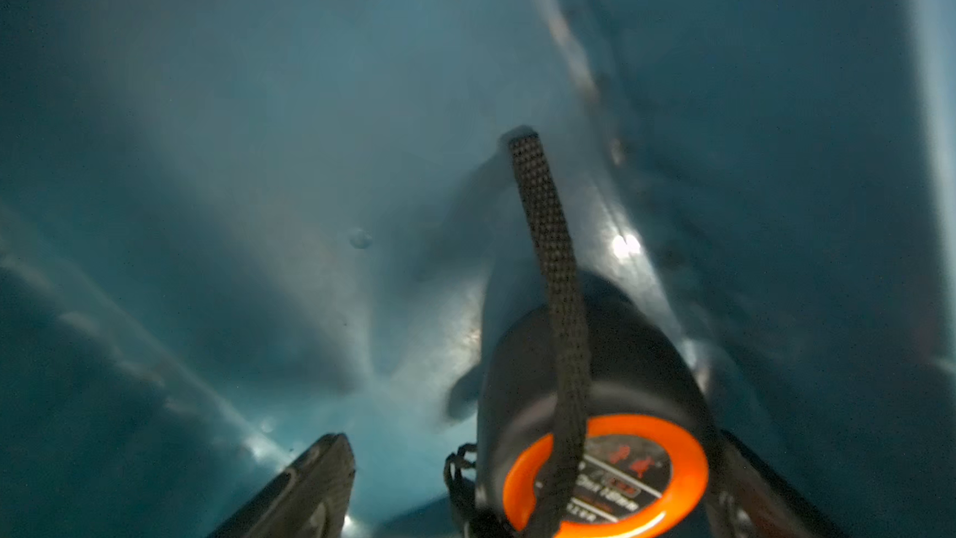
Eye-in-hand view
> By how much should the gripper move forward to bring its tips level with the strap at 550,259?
0.8 cm
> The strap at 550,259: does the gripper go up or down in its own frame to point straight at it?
up
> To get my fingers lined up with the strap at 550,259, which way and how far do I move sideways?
right: 0.9 cm
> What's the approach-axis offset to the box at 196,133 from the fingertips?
1.9 cm
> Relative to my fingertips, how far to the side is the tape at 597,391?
right: 1.8 cm
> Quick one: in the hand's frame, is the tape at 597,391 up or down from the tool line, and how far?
up: 2.7 cm
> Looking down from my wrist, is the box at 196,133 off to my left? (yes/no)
yes
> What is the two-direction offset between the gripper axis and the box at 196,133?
left: 6.8 cm; up: 7.0 cm
